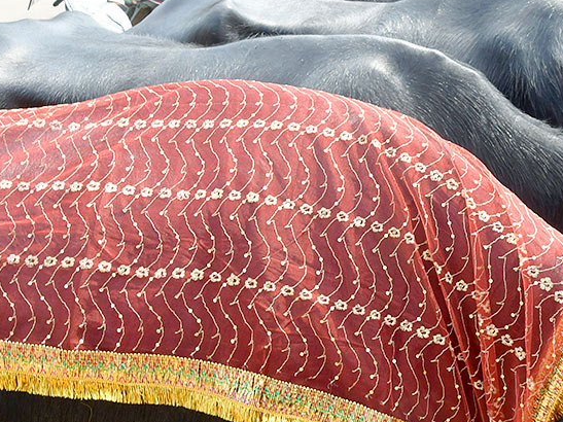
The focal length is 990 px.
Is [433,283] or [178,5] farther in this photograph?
[178,5]

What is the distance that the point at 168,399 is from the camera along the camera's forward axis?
219 centimetres

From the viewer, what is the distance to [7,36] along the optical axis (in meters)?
5.01

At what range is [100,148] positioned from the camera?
242cm

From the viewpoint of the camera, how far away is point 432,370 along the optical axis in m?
2.16

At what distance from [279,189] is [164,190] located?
0.87ft

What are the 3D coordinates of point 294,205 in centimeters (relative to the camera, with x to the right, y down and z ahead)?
(3, -1, 222)

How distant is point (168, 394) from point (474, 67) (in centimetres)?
249

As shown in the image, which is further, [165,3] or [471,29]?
[165,3]

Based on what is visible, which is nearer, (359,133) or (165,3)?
(359,133)

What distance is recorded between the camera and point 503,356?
2.14 m

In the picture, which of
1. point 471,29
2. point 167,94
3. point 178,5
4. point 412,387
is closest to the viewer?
point 412,387

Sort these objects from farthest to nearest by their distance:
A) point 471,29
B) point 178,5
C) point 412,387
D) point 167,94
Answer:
point 178,5 → point 471,29 → point 167,94 → point 412,387

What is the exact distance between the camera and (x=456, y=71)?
355 centimetres

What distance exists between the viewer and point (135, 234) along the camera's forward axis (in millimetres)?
2254

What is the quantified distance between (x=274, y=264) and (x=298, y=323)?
0.14 meters

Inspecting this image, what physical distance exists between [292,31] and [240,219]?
2.82 metres

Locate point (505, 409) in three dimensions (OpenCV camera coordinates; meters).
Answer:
(0.50, 0.44, 2.16)

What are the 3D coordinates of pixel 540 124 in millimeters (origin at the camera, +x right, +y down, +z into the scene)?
(912, -307, 3425)

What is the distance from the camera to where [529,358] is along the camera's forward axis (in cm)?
211

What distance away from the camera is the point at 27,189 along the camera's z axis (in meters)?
2.36

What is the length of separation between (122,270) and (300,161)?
1.52ft

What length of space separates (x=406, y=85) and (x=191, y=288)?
1669mm
